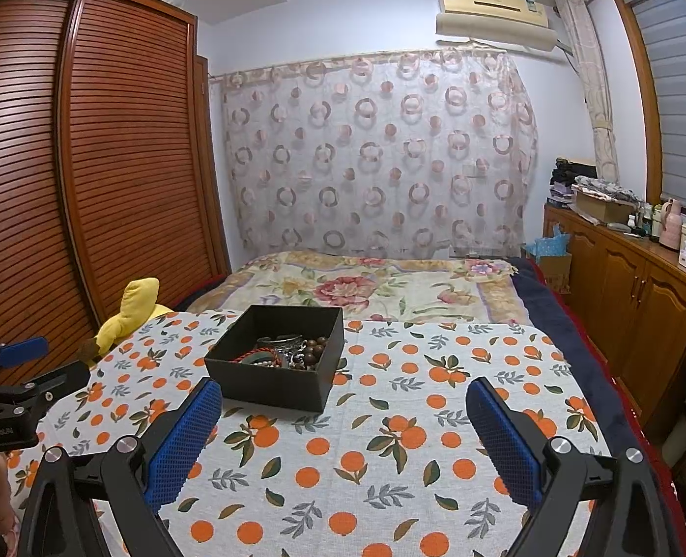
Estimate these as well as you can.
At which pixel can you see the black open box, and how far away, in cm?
x=272, y=386, 28 centimetres
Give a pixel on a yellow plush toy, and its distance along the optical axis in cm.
x=127, y=320, 58 centimetres
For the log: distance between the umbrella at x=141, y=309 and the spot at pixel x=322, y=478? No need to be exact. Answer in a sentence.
This photo doesn't show any umbrella.
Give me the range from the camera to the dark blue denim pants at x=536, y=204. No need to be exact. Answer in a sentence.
I can't tell, because I don't see any dark blue denim pants.
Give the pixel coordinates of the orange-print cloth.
x=395, y=457
